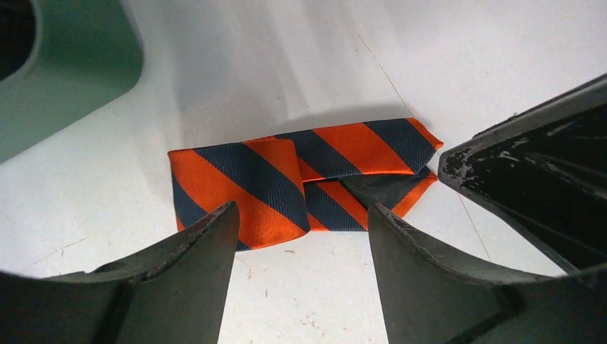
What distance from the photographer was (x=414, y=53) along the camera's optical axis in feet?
0.63

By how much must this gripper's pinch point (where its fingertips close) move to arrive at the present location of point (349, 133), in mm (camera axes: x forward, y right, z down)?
(44, 30, -42)

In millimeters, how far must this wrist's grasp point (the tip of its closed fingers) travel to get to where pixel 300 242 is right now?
75

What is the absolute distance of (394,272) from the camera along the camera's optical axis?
4.11 inches

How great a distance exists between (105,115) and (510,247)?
0.30 metres

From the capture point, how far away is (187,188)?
0.541 ft

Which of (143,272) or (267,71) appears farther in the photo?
(267,71)

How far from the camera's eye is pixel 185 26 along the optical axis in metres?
0.21

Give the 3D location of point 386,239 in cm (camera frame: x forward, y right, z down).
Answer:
(11.5, 3.0, 2.5)

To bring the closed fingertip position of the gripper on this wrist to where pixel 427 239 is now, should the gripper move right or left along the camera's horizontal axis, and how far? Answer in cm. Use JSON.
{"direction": "right", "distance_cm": 4.1}

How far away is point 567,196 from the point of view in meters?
0.08

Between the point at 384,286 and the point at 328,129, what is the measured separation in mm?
107

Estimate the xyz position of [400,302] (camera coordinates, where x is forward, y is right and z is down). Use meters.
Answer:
(0.099, 0.031, 0.042)

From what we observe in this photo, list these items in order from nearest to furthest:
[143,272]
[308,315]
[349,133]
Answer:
[143,272] → [349,133] → [308,315]

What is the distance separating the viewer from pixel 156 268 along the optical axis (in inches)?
2.88

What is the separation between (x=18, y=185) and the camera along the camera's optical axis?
0.25 metres

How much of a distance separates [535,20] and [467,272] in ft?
0.61

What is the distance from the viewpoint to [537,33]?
0.588ft

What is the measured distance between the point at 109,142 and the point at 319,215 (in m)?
0.17

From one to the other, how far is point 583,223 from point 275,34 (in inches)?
7.40

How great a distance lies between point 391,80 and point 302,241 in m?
0.12

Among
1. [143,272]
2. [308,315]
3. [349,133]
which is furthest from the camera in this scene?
[308,315]

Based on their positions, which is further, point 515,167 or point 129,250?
point 129,250

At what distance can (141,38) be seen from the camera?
0.724 ft

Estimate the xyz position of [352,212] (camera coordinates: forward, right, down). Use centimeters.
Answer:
(20.0, 3.0, 2.6)

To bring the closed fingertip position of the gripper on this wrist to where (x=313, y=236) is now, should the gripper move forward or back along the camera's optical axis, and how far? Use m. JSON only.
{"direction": "forward", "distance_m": 0.066}

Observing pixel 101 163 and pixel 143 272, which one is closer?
pixel 143 272
